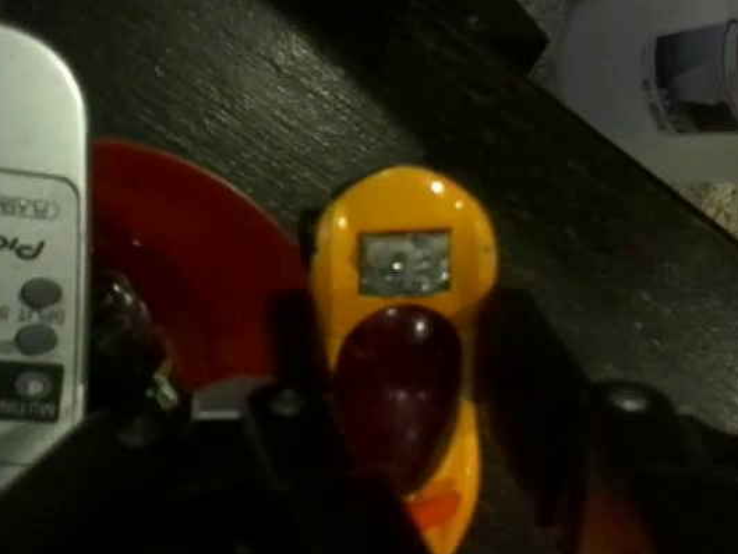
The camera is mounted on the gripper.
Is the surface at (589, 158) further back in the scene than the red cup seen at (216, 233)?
Yes.
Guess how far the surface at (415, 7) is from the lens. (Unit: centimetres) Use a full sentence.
The surface at (415, 7) has a depth from the camera of 28.2 centimetres.
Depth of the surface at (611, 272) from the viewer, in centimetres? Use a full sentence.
The camera sees the surface at (611, 272) at a depth of 31.5 centimetres.
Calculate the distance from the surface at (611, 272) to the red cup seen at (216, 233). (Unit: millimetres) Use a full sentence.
The distance of the surface at (611, 272) from the red cup seen at (216, 233) is about 137 millimetres.
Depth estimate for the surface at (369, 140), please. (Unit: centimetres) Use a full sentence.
The surface at (369, 140) lies at roughly 27.8 centimetres from the camera.
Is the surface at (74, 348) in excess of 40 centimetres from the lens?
No.
